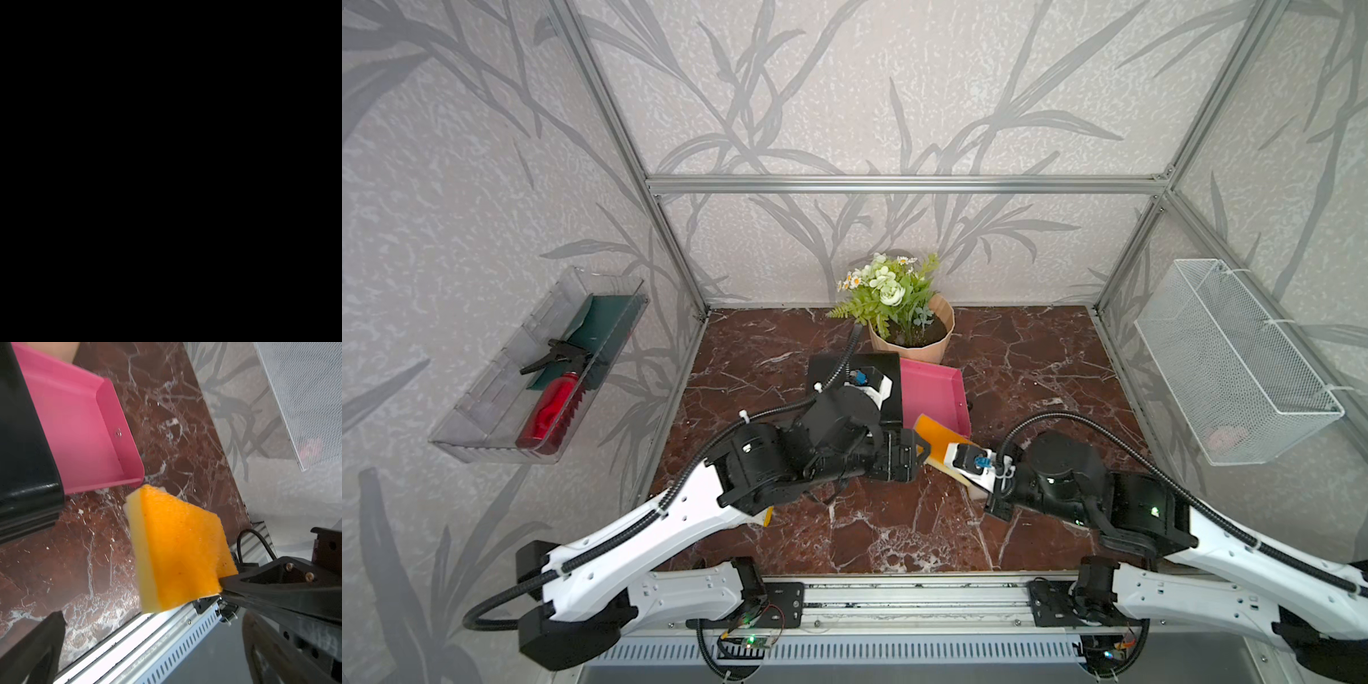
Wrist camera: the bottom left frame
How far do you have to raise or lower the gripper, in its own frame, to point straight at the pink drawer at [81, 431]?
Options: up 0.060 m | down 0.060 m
up 0.060 m
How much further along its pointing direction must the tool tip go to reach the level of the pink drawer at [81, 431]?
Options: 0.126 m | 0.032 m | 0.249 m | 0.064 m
0.249 m
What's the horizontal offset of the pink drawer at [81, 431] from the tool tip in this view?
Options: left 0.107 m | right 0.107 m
left 0.107 m
